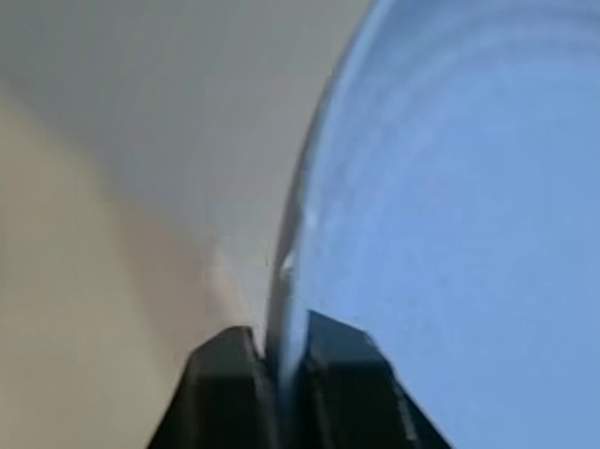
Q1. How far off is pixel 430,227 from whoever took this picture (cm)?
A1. The depth is 13.0 cm.

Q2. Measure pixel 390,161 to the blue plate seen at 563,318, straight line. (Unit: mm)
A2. I get 44 mm.

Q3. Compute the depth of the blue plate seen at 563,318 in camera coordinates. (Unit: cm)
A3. 14.2 cm, roughly.

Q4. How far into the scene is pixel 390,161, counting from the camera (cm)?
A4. It's 12.6 cm away.

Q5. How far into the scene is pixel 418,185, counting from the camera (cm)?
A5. 12.9 cm, roughly.

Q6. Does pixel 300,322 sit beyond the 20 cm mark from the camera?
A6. No.

